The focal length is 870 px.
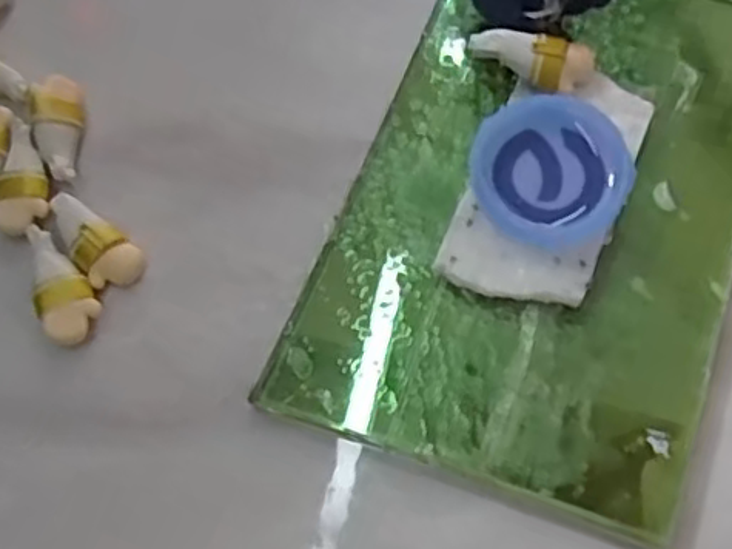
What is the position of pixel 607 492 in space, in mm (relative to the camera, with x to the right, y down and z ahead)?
(37, 34, 133)

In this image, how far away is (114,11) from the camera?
0.177 m

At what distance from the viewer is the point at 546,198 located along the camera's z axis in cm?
14.8

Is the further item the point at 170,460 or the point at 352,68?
the point at 352,68

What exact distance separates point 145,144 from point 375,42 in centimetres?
4.8

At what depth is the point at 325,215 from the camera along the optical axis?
0.522 feet

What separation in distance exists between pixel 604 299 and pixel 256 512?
0.218 feet

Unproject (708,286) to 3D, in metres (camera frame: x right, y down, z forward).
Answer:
(0.057, 0.002, 0.142)

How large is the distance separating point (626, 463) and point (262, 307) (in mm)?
66

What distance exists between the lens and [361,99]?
0.166 metres

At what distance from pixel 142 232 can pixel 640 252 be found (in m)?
0.088

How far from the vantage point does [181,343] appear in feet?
0.499

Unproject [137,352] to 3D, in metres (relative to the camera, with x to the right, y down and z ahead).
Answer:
(-0.039, 0.013, 0.152)

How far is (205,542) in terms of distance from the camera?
14.1cm

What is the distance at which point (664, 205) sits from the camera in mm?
148

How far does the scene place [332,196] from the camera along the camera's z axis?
16.0 centimetres

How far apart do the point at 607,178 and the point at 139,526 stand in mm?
96

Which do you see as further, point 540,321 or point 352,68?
point 352,68

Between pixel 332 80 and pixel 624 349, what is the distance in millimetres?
74

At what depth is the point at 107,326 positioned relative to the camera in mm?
154

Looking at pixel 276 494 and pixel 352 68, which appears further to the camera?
pixel 352 68
